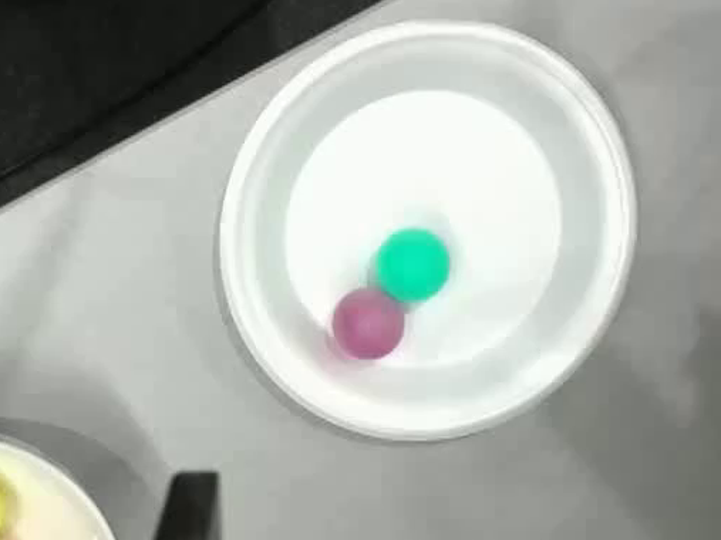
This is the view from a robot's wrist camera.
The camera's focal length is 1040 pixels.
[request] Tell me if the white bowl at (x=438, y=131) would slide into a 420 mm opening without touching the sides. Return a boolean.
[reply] true
